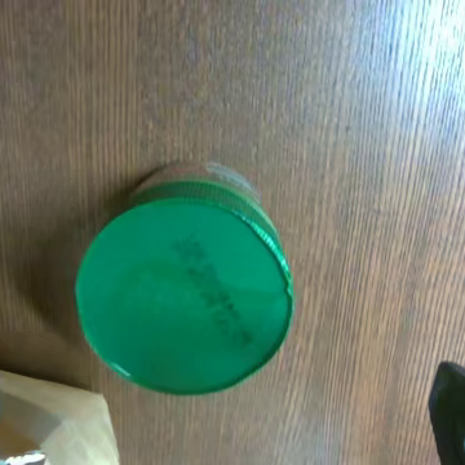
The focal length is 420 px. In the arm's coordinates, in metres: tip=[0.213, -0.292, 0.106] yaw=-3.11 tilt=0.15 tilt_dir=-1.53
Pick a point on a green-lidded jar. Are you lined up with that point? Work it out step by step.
Green-lidded jar: pixel (185, 284)
Spot straight below the gripper: (217, 315)
Gap right in the image ≈ -0.010 m
Gap up in the image ≈ 0.009 m
Image right, in the arm's axes = (cos(yaw), sin(yaw)) = (cos(-3.11), sin(-3.11)) = (-1.000, -0.032)
Image up, in the arm's axes = (-sin(yaw), cos(yaw)) = (0.032, -1.000)
Move = gap right × image right + gap up × image up = -0.010 × (-1.000, -0.032) + 0.009 × (0.032, -1.000) = (0.010, -0.009) m
New position = tip + move = (0.213, -0.292) + (0.010, -0.009) = (0.223, -0.301) m
Length of the move = √(0.010² + (-0.009)²) = 0.013 m
Lined up (within 0.02 m)? 0.013 < 0.02, so yes
